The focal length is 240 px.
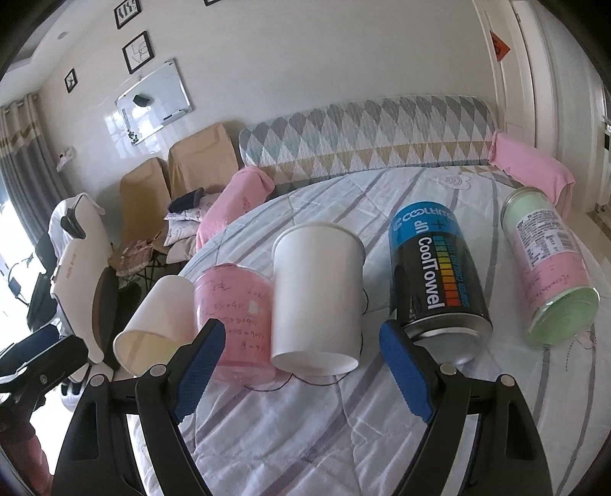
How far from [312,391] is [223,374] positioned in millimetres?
58

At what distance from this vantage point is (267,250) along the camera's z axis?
269 millimetres

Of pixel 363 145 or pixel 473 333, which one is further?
pixel 363 145

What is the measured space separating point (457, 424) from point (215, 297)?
141 millimetres

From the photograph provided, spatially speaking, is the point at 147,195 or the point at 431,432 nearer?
the point at 431,432

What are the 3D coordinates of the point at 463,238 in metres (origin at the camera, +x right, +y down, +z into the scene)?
(0.109, -0.015, 0.131)

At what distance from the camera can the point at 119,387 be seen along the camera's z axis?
2.29 inches

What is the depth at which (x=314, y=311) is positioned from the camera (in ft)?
0.403

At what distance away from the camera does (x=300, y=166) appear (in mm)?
1154

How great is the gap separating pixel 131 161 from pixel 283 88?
123.7 cm

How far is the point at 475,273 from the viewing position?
0.358ft

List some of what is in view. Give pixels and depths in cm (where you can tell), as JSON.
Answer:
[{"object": "pink plastic cup", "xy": [237, 324], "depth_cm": 13.3}, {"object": "pale green can", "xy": [550, 275]}]

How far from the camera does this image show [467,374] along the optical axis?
0.110 metres

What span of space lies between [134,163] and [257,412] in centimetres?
191.6

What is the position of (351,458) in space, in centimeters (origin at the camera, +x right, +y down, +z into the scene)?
(2.8, 11.0, 9.5)

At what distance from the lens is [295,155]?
3.712 feet

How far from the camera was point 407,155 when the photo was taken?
106.0 centimetres

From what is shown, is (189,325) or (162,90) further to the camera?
(162,90)
